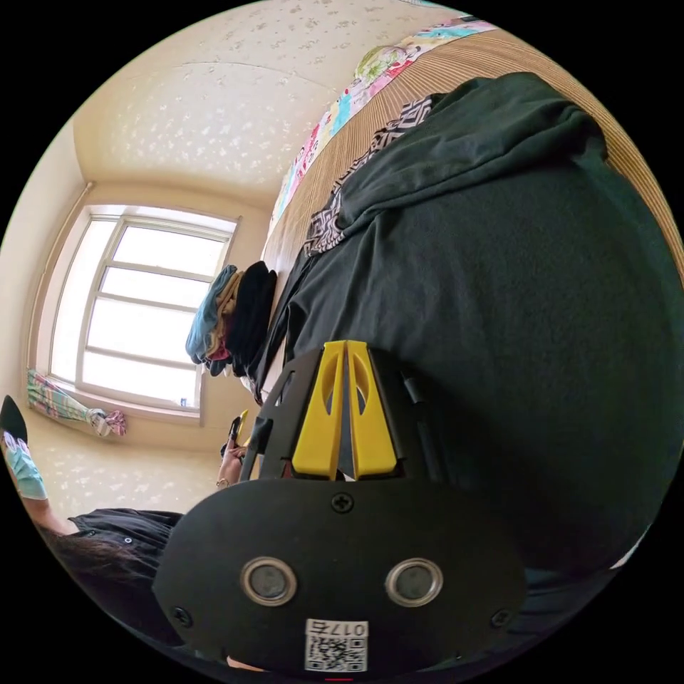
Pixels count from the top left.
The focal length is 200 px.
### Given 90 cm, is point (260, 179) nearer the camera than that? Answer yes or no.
no

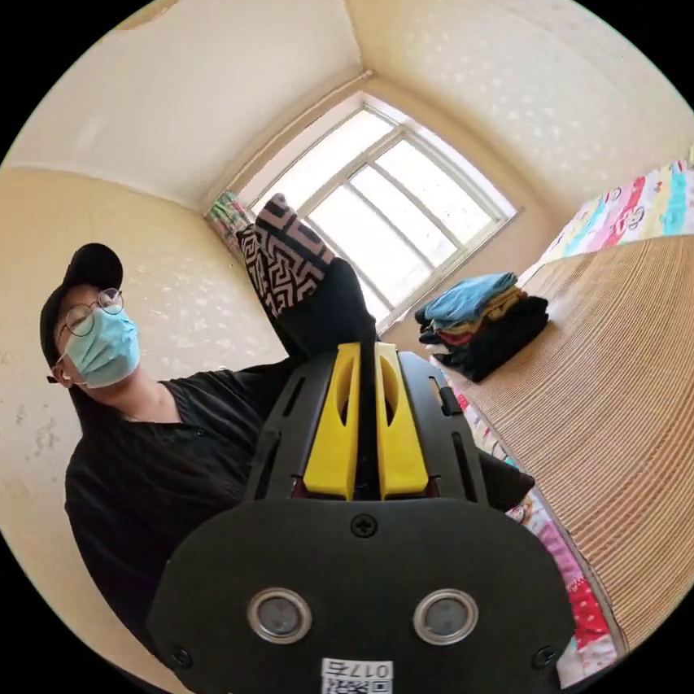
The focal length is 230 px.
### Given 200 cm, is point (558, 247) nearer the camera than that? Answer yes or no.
yes

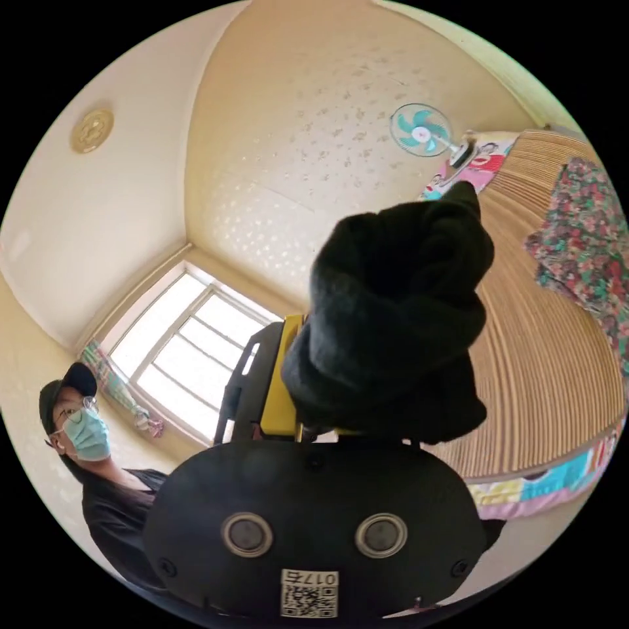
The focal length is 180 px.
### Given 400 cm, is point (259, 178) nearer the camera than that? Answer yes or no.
yes

